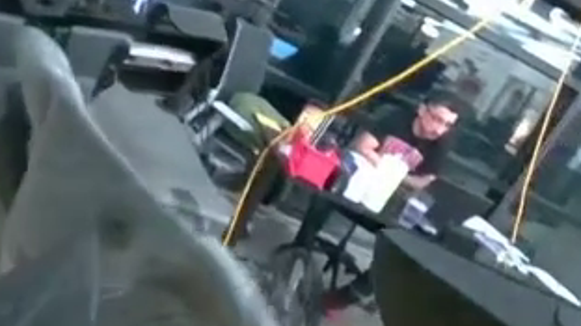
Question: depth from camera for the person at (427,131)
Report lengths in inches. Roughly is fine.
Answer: The person at (427,131) sits about 121 inches away.

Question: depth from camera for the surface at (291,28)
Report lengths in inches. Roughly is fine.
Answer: The surface at (291,28) sits about 146 inches away.

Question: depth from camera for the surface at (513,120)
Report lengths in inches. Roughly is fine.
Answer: The surface at (513,120) sits about 162 inches away.

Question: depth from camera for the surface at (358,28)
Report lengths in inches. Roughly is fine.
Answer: The surface at (358,28) sits about 149 inches away.

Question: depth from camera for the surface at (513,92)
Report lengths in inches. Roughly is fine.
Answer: The surface at (513,92) sits about 159 inches away.

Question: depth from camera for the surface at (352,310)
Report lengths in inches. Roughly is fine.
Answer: The surface at (352,310) sits about 135 inches away.

